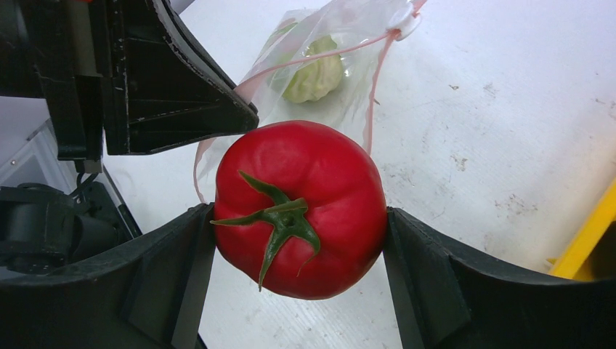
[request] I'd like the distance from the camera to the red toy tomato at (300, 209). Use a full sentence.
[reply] The red toy tomato at (300, 209) is at a depth of 4.7 inches.
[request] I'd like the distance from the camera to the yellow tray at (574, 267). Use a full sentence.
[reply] The yellow tray at (574, 267) is at a depth of 9.3 inches.
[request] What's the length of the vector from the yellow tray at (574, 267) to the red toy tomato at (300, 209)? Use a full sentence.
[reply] The straight-line distance between the yellow tray at (574, 267) and the red toy tomato at (300, 209) is 9.6 inches.
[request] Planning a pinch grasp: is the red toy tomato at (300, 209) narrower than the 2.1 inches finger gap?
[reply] no
